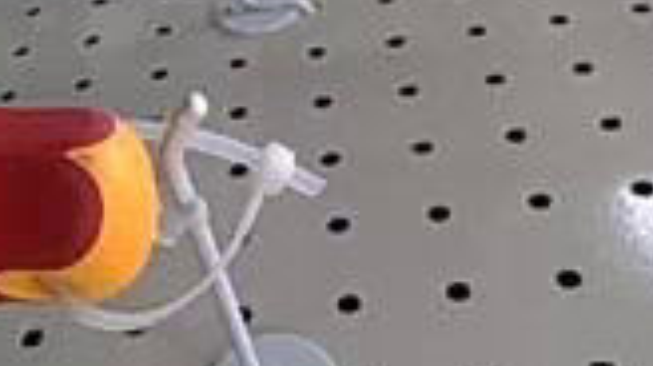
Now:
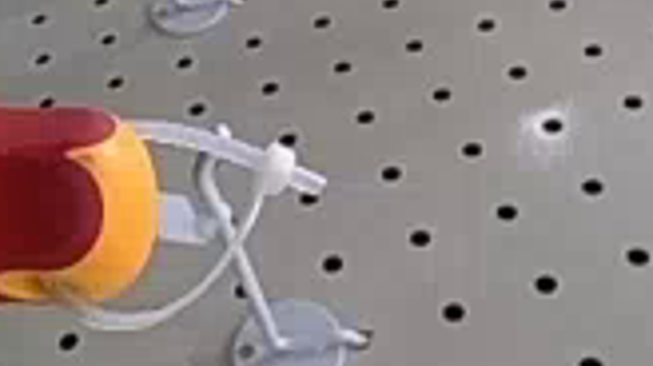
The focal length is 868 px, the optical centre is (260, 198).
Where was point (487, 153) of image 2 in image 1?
[558, 207]
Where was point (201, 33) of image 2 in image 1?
[262, 36]
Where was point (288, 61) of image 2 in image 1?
[350, 77]
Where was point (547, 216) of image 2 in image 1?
[618, 291]
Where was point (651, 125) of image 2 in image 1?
out of view
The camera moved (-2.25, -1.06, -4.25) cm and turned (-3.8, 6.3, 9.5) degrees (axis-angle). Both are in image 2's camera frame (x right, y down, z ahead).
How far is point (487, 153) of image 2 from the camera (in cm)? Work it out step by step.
Match in image 1: (558, 207)
Lens distortion: small
Without the rotation = (558, 207) rotated by (3.8, -6.3, -9.5) degrees = (449, 110)
Shift in y = 110 − 153 = -43 px
Pixels from centre = 110 − 198 = -88 px
Depth = (focal length × move down − pixels from centre × move ahead) / shift = (868 × (-1.06) − (-88) × (-4.25)) / (-43) = (-920.08 − 374) / (-43) = -1294.08 / (-43) = 30.1 cm
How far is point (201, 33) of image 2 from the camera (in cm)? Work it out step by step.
Match in image 1: (262, 36)
Lens distortion: small
Without the rotation = (262, 36) rotated by (3.8, -6.3, -9.5) degrees = (134, -16)
Shift in x = 134 − 201 = -67 px
Pixels from centre = 134 − 260 = -126 px
Depth = (focal length × move right − pixels from centre × move ahead) / shift = (868 × (-2.25) − (-126) × (-4.25)) / (-67) = (-1953 − 535.5) / (-67) = -2488.5 / (-67) = 37.1 cm
